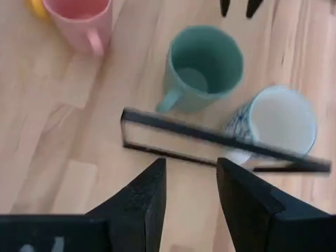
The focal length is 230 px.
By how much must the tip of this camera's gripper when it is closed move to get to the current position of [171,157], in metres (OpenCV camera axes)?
(-0.006, 0.032, 0.257)

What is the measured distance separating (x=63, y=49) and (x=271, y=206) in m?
0.393

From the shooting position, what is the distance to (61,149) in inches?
13.34

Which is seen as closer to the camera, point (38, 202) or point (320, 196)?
point (38, 202)

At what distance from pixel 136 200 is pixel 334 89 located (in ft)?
1.740

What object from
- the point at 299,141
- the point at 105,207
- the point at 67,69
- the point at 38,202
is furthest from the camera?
the point at 67,69

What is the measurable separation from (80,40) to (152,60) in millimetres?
118

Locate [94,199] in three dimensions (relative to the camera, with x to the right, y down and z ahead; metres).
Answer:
(-0.108, 0.109, 0.334)

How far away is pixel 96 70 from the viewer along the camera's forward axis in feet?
1.216

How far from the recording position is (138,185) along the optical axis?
0.076 meters

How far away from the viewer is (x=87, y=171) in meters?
0.340

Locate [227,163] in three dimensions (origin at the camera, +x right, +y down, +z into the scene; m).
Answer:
(0.026, 0.016, 0.098)

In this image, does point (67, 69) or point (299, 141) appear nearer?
point (299, 141)

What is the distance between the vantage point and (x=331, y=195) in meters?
0.406

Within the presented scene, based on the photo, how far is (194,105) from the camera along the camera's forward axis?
1.058 feet

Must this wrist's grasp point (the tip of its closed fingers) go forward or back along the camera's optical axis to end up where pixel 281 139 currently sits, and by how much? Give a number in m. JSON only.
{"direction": "forward", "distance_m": 0.138}

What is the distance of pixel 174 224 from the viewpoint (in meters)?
0.347

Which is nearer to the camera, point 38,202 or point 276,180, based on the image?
point 38,202

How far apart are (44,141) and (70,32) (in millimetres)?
160

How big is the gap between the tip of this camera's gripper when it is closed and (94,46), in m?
0.252

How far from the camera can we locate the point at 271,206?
61 mm

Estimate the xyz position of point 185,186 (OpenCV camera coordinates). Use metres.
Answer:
(0.028, 0.097, 0.361)

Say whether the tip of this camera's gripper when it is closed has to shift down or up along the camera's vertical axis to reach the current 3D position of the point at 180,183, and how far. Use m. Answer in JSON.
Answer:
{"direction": "down", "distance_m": 0.073}

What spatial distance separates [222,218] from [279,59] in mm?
319

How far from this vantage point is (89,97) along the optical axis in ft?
1.184

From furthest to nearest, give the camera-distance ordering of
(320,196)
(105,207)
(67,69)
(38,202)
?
(320,196), (67,69), (38,202), (105,207)

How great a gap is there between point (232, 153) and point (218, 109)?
16.1 cm
